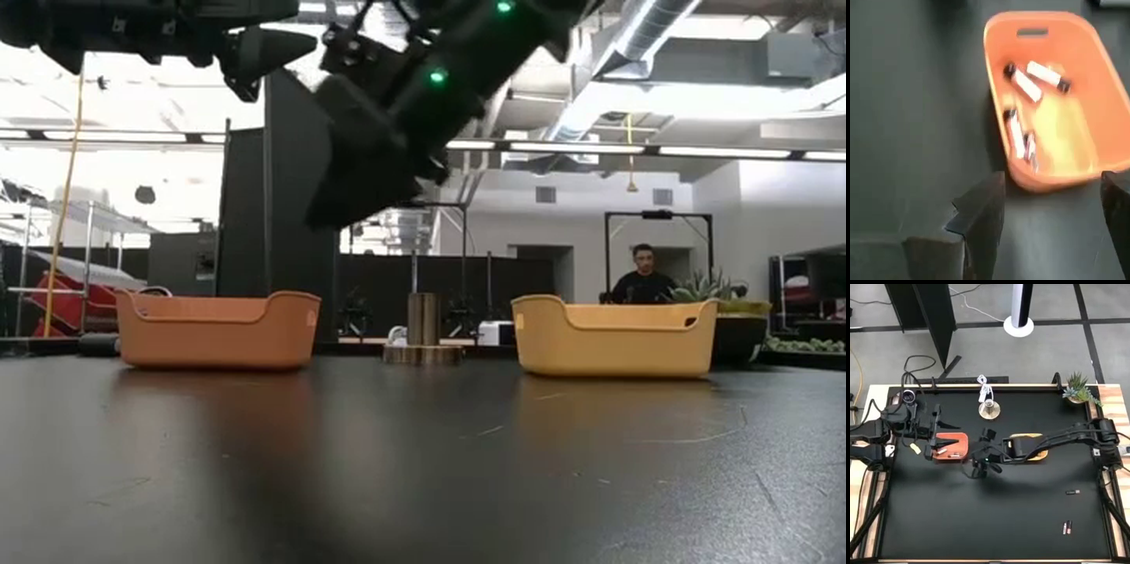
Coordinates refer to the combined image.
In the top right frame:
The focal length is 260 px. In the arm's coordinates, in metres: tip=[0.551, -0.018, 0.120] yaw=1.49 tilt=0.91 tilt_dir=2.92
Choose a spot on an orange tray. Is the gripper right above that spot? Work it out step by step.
Orange tray: at (1063, 114)
Where the gripper would land: (1013, 234)
Gap right in the image ~ 0.048 m
Gap up in the image ~ 0.119 m
Image right, in the arm's axes = (cos(yaw), sin(yaw)) = (cos(1.49), sin(1.49)) = (0.081, 0.997)
Image up, in the arm's axes = (-sin(yaw), cos(yaw)) = (-0.997, 0.081)
Move = gap right * image right + gap up * image up = 0.048 * (0.081, 0.997) + 0.119 * (-0.997, 0.081) = (-0.115, 0.057) m
New position = tip + move = (0.551, -0.018) + (-0.115, 0.057) = (0.436, 0.039) m
Length of the move = sqrt((-0.115)**2 + 0.057**2) = 0.128 m
Lined up (within 0.02 m)? 0.128 >= 0.02, so no
